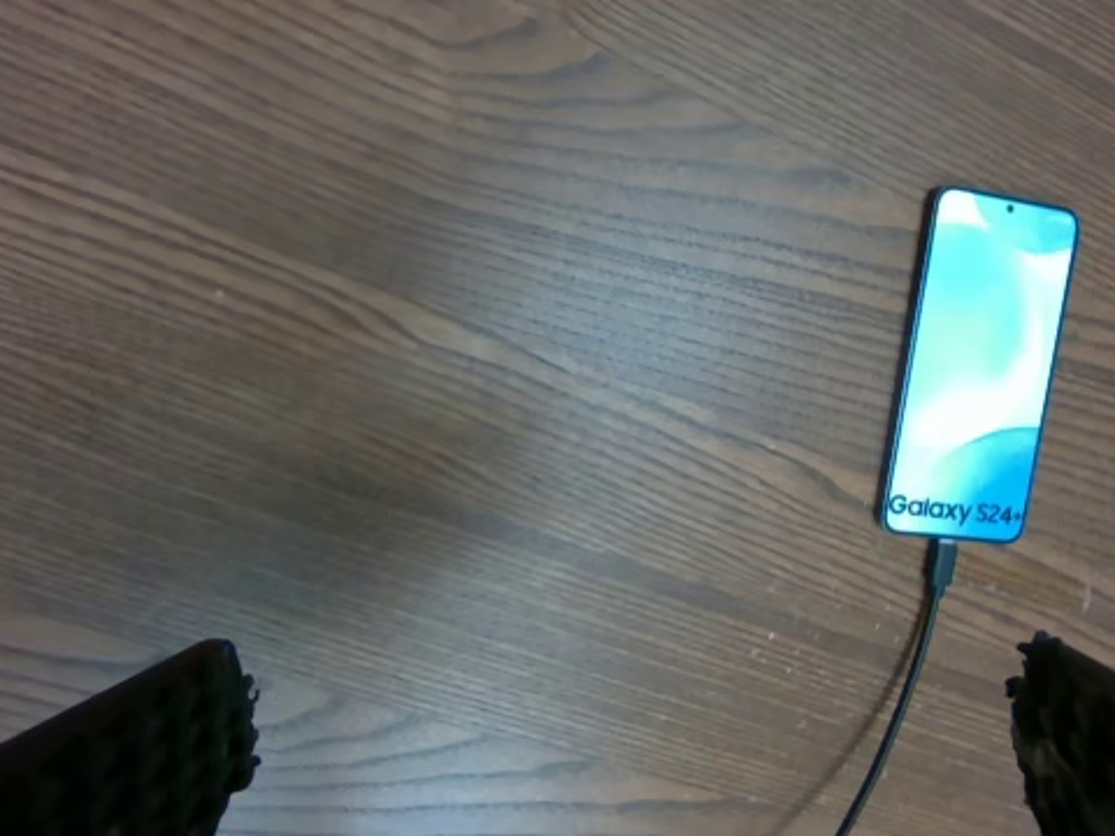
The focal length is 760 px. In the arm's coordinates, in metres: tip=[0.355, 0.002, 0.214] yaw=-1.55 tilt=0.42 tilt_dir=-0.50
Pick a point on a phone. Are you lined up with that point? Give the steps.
Phone: at (1000, 240)
Where the gripper would land: (492, 450)
Error right in the image ≈ 0.225 m
Error up in the image ≈ 0.092 m
Image right, in the arm's axes = (cos(yaw), sin(yaw)) = (cos(-1.55), sin(-1.55)) = (0.021, -1.000)
Image up, in the arm's axes = (-sin(yaw), cos(yaw)) = (1.000, 0.021)
Move = error right * image right + error up * image up = 0.225 * (0.021, -1.000) + 0.092 * (1.000, 0.021) = (0.097, -0.223) m
Target = tip + move = (0.355, 0.002) + (0.097, -0.223) = (0.452, -0.221) m
Length of the move = sqrt(0.097^2 + (-0.223)^2) = 0.243 m
Lined up (within 0.02 m)? 0.243 >= 0.02, so no
